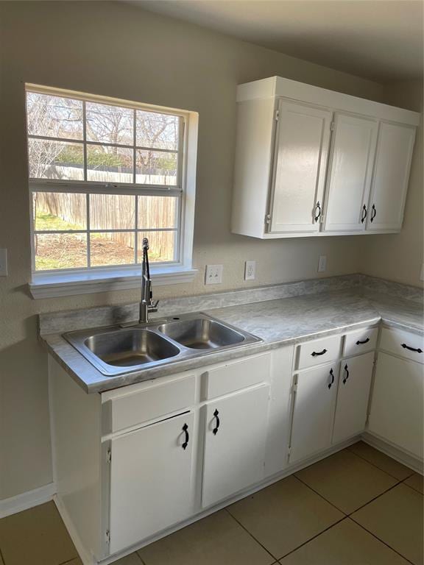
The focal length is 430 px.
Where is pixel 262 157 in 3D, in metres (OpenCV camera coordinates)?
(0.27, -0.67, 2.28)

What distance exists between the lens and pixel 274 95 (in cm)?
215

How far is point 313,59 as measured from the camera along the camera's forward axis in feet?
8.38

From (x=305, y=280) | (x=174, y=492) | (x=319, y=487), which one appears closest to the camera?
(x=174, y=492)

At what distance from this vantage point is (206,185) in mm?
2381

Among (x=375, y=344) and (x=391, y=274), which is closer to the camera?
(x=375, y=344)

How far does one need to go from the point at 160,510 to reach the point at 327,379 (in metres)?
1.14

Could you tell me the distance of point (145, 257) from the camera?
208 cm

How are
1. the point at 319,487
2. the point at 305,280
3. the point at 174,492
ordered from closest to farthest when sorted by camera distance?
1. the point at 174,492
2. the point at 319,487
3. the point at 305,280

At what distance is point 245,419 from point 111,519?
2.41 feet

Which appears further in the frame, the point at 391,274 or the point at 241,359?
the point at 391,274

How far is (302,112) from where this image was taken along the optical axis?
89.7 inches

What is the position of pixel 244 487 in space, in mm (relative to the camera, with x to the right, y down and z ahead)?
(165, 1056, 2193)

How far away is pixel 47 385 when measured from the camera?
2088 millimetres

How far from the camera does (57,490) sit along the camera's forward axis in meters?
2.18

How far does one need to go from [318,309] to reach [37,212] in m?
1.72

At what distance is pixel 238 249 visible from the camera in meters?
2.61

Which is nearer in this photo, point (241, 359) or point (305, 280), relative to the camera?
point (241, 359)

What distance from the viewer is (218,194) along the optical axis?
8.00 ft

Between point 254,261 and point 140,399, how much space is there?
1292mm

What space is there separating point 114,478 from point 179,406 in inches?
14.8

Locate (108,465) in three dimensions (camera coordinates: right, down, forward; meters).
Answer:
(-0.41, 0.72, 1.68)

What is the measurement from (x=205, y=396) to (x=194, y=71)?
163 centimetres
